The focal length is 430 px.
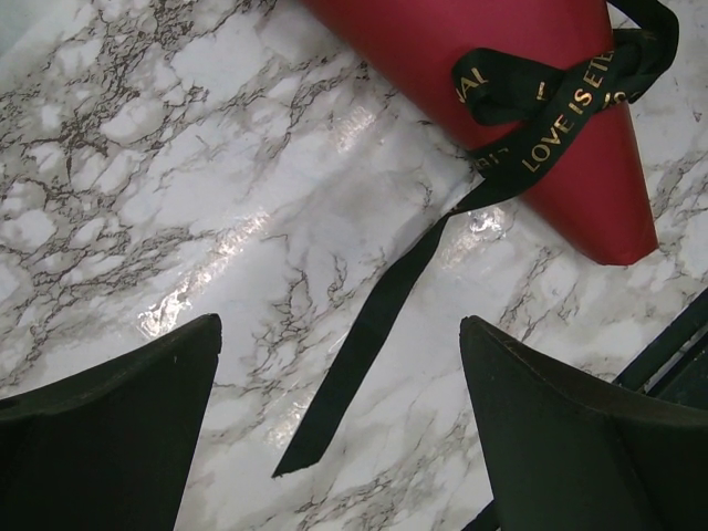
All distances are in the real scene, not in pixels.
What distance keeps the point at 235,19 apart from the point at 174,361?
243 mm

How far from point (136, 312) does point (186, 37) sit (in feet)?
0.580

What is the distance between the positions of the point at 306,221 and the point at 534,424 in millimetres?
220

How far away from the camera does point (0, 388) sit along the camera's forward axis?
27.0cm

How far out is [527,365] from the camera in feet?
0.322

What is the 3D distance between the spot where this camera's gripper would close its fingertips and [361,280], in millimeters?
148

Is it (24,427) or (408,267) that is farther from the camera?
(408,267)

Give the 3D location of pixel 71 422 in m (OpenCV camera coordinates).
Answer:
(-0.048, 0.026, 0.073)

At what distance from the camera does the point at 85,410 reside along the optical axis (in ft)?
0.251

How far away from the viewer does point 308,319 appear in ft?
0.963

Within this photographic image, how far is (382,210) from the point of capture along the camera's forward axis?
0.966ft

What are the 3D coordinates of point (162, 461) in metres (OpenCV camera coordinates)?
(-0.048, 0.047, 0.106)

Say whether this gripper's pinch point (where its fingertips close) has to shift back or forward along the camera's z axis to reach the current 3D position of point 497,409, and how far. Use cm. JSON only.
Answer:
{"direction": "back", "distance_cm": 3.6}

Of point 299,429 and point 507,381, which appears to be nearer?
point 507,381

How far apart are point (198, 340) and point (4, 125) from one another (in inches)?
9.25

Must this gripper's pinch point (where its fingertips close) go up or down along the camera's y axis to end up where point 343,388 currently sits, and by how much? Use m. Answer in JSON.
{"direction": "down", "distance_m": 0.063}

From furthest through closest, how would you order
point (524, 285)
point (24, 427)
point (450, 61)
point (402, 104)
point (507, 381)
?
1. point (524, 285)
2. point (402, 104)
3. point (450, 61)
4. point (507, 381)
5. point (24, 427)

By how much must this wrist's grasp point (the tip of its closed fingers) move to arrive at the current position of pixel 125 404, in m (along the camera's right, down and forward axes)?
(-0.042, 0.009, -0.060)

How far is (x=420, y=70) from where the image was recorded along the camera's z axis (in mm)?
236

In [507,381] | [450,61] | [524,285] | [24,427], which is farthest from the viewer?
[524,285]

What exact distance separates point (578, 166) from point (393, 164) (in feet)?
0.374

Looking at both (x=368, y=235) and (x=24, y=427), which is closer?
(x=24, y=427)

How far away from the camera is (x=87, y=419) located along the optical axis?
3.04 inches

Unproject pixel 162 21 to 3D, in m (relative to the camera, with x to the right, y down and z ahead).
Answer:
(-0.121, -0.154, 0.266)

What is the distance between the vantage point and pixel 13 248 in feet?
0.868

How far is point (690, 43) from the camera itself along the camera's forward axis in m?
0.316

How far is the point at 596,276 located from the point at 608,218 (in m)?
0.058
